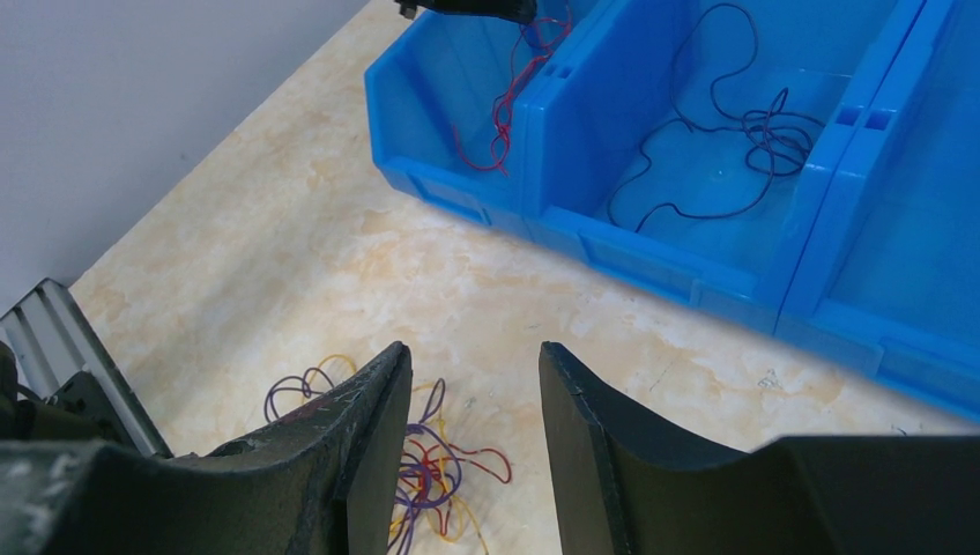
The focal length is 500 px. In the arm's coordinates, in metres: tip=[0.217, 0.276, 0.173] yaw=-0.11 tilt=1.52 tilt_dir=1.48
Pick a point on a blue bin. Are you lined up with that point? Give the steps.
Blue bin: pixel (883, 300)
Spot straight below the gripper: (580, 487)
Offset right in the image ~ 0.176 m
Offset up in the image ~ 0.080 m
Image right, in the arm's axes = (cos(yaw), sin(yaw)) = (cos(-0.11), sin(-0.11)) = (0.994, -0.110)
Image up, in the arm's axes = (-sin(yaw), cos(yaw)) = (0.110, 0.994)
Move = offset right * image right + offset up * image up = 0.176 * (0.994, -0.110) + 0.080 * (0.110, 0.994) = (0.184, 0.060) m
Goal = tip + move = (0.217, 0.276) + (0.184, 0.060) = (0.401, 0.336) m
Distance to move = sqrt(0.184**2 + 0.060**2) = 0.194 m
Lined up (within 0.02 m)? 0.194 >= 0.02, so no
